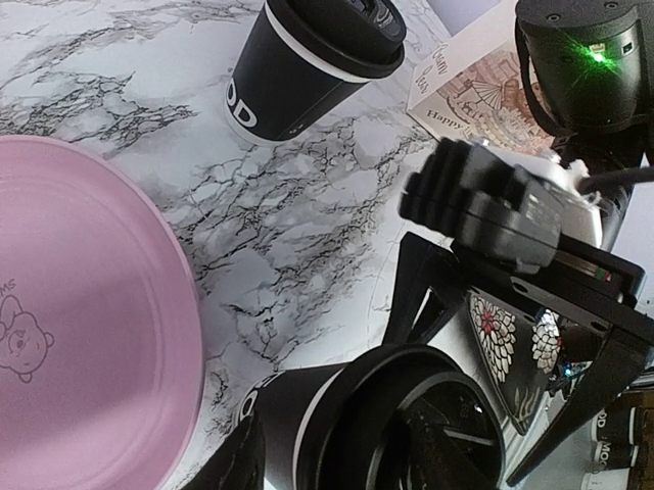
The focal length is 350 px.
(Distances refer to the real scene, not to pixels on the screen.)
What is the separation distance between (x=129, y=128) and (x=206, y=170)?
0.06m

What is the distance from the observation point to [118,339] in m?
0.15

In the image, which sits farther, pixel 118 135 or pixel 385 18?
pixel 118 135

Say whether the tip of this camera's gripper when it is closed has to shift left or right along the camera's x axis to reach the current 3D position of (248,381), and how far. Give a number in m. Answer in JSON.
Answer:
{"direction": "left", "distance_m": 0.051}

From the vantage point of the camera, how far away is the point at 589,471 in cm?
49.6

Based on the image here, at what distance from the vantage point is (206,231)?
0.655 ft

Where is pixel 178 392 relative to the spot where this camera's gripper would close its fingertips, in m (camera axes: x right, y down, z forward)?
(-0.078, 0.016, 0.057)

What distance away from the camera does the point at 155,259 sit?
16.3 cm

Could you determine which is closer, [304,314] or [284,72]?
[284,72]

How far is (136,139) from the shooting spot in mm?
185

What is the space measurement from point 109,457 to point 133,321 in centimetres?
7.5

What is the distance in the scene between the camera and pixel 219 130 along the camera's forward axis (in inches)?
8.72

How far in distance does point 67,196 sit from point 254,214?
0.389ft

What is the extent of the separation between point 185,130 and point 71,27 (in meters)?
0.13

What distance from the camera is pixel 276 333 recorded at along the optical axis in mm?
209

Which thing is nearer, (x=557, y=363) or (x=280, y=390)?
(x=280, y=390)

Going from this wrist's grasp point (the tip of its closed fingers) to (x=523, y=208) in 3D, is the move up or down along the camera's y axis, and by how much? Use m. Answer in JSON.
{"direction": "up", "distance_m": 0.064}

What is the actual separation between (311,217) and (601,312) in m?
0.19

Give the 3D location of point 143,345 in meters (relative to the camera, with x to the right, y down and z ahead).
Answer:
(-0.099, 0.049, 0.156)

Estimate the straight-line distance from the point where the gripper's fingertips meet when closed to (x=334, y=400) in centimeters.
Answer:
0.9

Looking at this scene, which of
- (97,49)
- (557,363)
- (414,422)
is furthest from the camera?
(557,363)

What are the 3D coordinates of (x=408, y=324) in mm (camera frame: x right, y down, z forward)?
(40, 39, 180)

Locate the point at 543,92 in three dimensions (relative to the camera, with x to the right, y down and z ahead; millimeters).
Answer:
(105, -80, 138)

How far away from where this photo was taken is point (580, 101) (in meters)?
0.12

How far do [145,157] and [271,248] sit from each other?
101mm

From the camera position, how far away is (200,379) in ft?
0.49

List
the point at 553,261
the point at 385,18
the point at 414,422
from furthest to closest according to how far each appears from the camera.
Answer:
the point at 385,18 → the point at 553,261 → the point at 414,422
